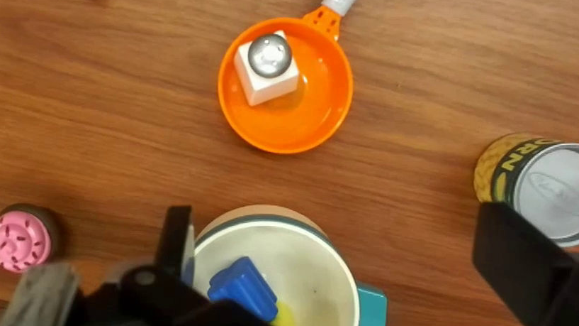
Operator: Which is further off, the spot at pixel (499, 57) or the spot at pixel (220, 308)?
Robot: the spot at pixel (499, 57)
Operator: From where this photo was taken, how far away is the spot at pixel (452, 74)? Report lengths in mm.
Robot: The camera is 380 millimetres from the spot at pixel (452, 74).
Operator: Distance of the spot at pixel (220, 308) relative to the spot at pixel (37, 108)? Report lengths in mm.
Robot: I get 329 millimetres.
Operator: How far into the scene is the spot at pixel (461, 148), counting from the camera? Report lengths in mm.
Robot: The depth is 389 millimetres.
Operator: From this vantage point, how far off is the spot at pixel (414, 263)? Report lengths in mm.
Robot: Its depth is about 401 millimetres.
Operator: How far from the camera would you say the spot at pixel (37, 108) is? Report lengths in mm.
Robot: Around 367 millimetres.
